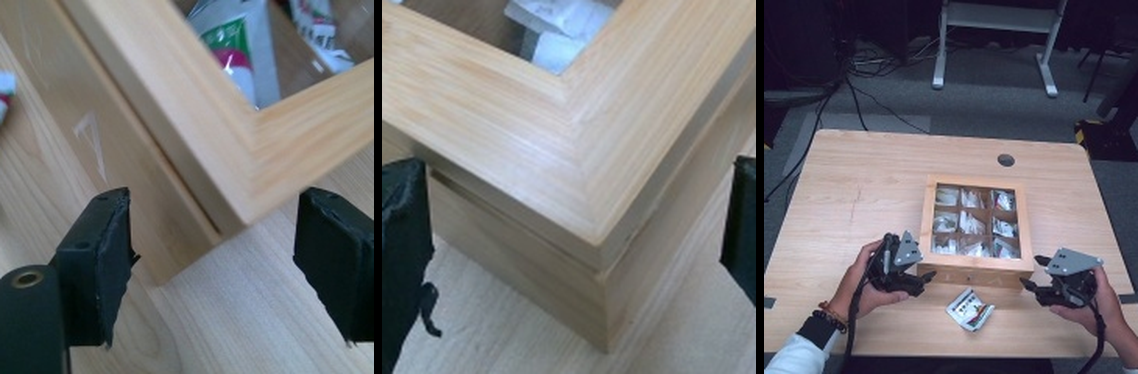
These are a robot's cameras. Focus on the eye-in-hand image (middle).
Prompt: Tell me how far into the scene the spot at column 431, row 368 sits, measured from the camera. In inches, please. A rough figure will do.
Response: 6 inches.

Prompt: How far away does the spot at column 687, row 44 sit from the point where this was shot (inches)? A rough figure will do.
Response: 4 inches.

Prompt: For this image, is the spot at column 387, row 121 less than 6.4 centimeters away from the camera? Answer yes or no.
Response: No.

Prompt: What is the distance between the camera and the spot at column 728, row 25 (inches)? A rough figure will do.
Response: 4 inches.

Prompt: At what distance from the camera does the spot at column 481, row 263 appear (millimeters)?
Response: 161 millimeters.

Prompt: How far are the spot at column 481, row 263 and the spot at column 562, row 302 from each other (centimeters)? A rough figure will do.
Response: 4 centimeters.

